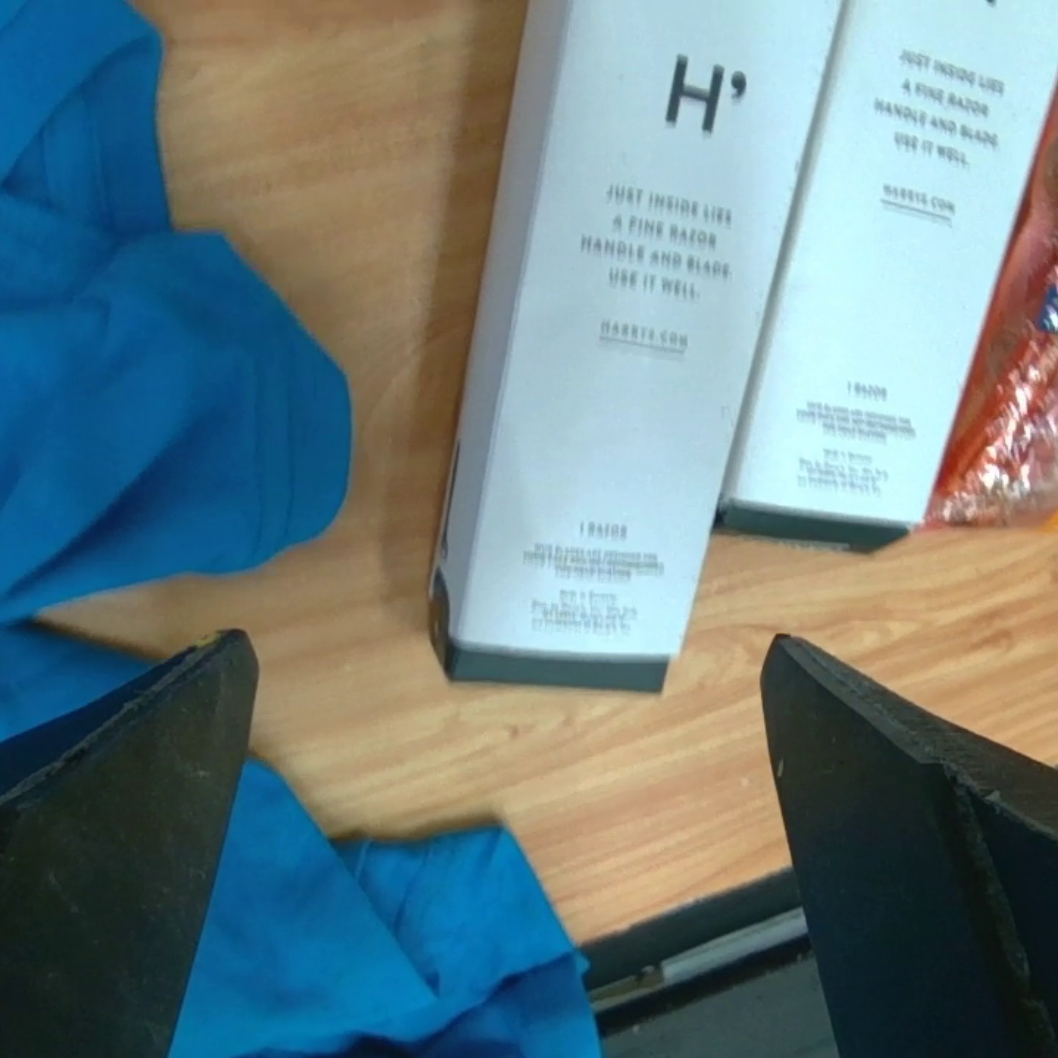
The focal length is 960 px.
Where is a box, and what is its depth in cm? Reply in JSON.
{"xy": [666, 90], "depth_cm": 18.4}
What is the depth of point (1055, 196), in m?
0.24
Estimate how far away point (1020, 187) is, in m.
0.21
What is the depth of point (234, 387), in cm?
18.5
